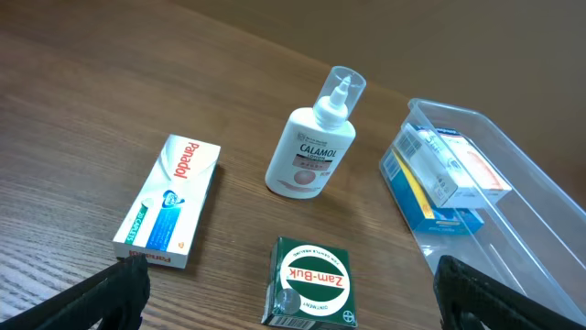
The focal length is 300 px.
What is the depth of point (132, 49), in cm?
40.8
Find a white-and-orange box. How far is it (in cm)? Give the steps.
Position in the image: (156, 233)
Edge pixels: (139, 192), (200, 211)
Size in the image = sqrt((200 - 139)**2 + (211 - 192)**2) = 64 px
True size ~ 4.9 cm
Depth = focal length * true size / size in the image = 300 * 4.9 / 64 = 23.0 cm
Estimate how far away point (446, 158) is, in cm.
30.7
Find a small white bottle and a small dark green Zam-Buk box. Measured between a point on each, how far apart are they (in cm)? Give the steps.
Small white bottle: at (318, 136), depth ~ 25.1 cm
Small dark green Zam-Buk box: at (309, 290), depth ~ 21.9 cm
Offset across the image ~ 11.7 cm
Depth offset = 25.1 - 21.9 = 3.2 cm
Distance = sqrt(offset across the image**2 + depth offset**2) = sqrt(11.7**2 + 3.2**2) = 12.1 cm
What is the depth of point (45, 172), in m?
0.244
